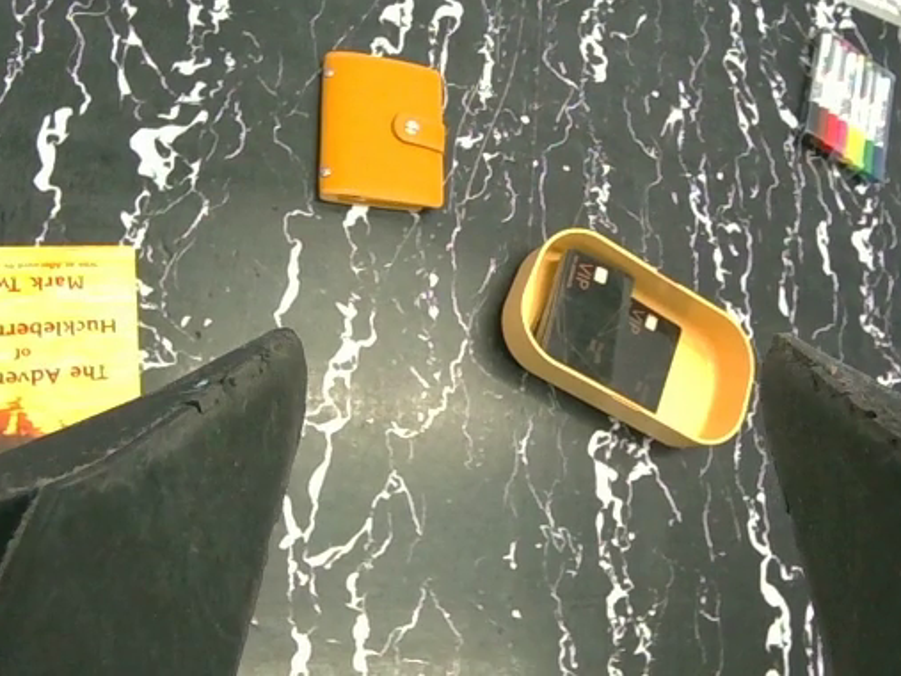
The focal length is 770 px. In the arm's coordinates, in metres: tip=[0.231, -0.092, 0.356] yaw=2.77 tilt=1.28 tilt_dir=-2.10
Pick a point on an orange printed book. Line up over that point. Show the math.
Orange printed book: pixel (9, 356)
Going straight down, the gripper lands at: (252, 477)
Offset right in the picture ≈ -0.126 m
Offset up in the picture ≈ 0.050 m
Picture right, in the arm's axes = (cos(yaw), sin(yaw)) = (cos(2.77), sin(2.77)) = (-0.932, 0.363)
Picture up, in the arm's axes = (-sin(yaw), cos(yaw)) = (-0.363, -0.932)
Move = offset right × picture right + offset up × picture up = -0.126 × (-0.932, 0.363) + 0.050 × (-0.363, -0.932) = (0.099, -0.092) m
Goal = tip + move = (0.231, -0.092) + (0.099, -0.092) = (0.330, -0.184) m
Distance to move = √(0.099² + (-0.092)²) = 0.135 m
Already lined up (within 0.02 m)? 0.135 ≥ 0.02, so no
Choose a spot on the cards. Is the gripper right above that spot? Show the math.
Cards: pixel (613, 329)
Going straight down, the gripper lands at: (252, 477)
Offset right in the picture ≈ 0.221 m
Offset up in the picture ≈ 0.107 m
Picture right, in the arm's axes = (cos(yaw), sin(yaw)) = (cos(2.77), sin(2.77)) = (-0.932, 0.363)
Picture up, in the arm's axes = (-sin(yaw), cos(yaw)) = (-0.363, -0.932)
Move = offset right × picture right + offset up × picture up = 0.221 × (-0.932, 0.363) + 0.107 × (-0.363, -0.932) = (-0.245, -0.020) m
Goal = tip + move = (0.231, -0.092) + (-0.245, -0.020) = (-0.014, -0.112) m
Distance to move = √((-0.245)² + (-0.020)²) = 0.246 m
Lined up (within 0.02 m)? 0.246 ≥ 0.02, so no
